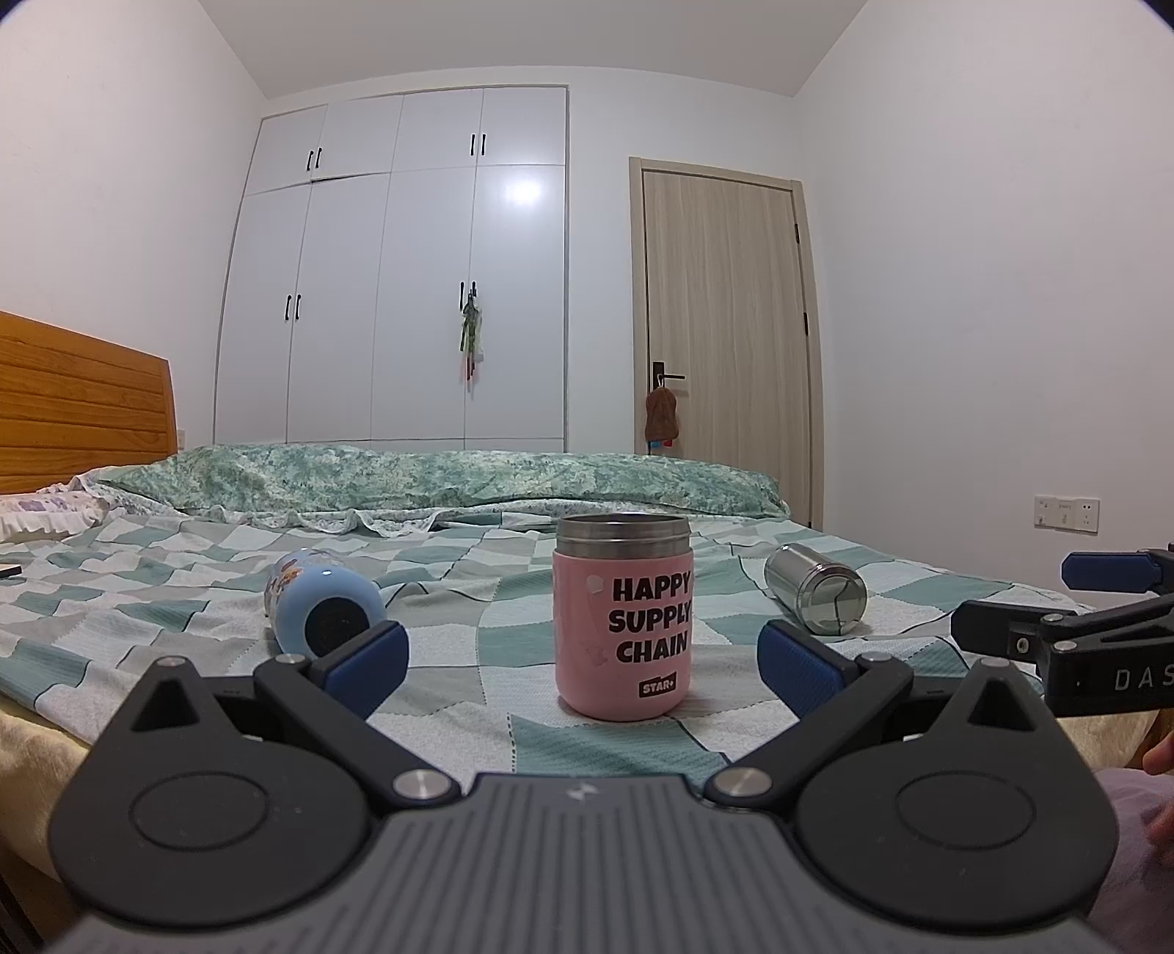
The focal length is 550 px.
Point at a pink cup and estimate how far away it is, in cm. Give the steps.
Position in the image: (621, 568)
Opposite edges: (554, 617), (691, 617)
Apparent size = 691 - 554 = 137 px
Actual size: about 7.7 cm
Distance from the camera = focal length * actual size / apparent size = 550 * 7.7 / 137 = 30.9 cm
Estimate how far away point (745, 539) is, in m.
0.862
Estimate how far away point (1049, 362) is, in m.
1.120
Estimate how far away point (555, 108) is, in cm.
230.1
